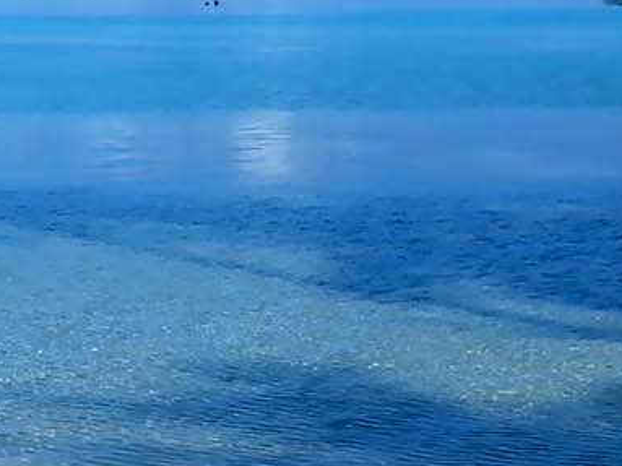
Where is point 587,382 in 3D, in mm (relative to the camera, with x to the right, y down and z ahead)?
(1310, 708, 10954)

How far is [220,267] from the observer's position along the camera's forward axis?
16105mm

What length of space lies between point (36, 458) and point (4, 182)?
13996 mm

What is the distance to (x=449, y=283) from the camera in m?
14.8

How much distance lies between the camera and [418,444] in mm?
9608

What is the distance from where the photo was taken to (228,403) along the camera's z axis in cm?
1069

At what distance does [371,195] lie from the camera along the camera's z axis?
21.2 meters

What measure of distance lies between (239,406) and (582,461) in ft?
6.57

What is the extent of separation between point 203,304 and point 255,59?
4548cm

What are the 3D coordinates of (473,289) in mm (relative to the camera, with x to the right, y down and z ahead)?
(1014, 355, 14448)

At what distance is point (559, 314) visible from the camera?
13281 mm

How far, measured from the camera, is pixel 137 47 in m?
70.6

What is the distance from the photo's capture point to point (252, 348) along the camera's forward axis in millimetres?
12313

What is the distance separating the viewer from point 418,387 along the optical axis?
35.9 ft

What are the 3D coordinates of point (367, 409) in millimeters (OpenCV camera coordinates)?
(257, 793, 10402)
